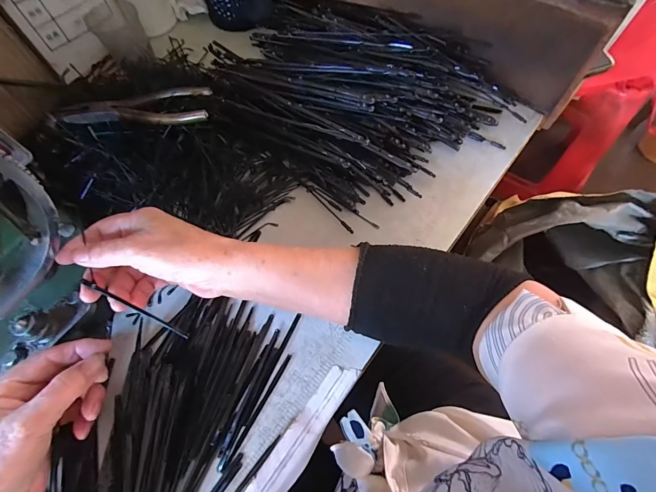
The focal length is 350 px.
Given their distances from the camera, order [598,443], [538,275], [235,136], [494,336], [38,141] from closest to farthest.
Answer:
[598,443]
[494,336]
[235,136]
[38,141]
[538,275]

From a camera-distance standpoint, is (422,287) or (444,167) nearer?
(422,287)

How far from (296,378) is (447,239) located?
0.190m

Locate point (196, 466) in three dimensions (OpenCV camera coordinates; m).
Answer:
(-0.100, 0.168, 0.266)

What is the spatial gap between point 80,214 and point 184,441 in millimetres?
244

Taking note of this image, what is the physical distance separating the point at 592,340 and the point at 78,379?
33.4 cm

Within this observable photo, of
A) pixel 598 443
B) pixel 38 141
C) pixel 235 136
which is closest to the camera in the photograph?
pixel 598 443

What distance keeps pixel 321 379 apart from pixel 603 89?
88.5 centimetres

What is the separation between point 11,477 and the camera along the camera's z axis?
0.685 feet

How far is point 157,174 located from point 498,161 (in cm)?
36.7

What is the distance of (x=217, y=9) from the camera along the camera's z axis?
47.4 cm

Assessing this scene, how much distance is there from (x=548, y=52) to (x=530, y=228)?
300 mm

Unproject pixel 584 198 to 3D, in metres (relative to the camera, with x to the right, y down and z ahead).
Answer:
(0.434, -0.081, 0.591)

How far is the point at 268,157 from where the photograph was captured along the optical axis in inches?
15.33

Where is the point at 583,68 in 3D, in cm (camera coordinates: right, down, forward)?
(26.0, -18.1, 35.6)

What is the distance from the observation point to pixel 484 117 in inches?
15.39

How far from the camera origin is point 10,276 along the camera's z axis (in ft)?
0.831

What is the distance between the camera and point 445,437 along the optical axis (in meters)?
0.350

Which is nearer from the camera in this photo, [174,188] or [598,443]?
[598,443]

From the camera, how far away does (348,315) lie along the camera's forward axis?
0.878 feet

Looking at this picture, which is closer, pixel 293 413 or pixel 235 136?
pixel 293 413

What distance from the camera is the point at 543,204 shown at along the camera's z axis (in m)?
0.622

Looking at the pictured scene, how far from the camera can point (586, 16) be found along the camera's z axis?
12.75 inches
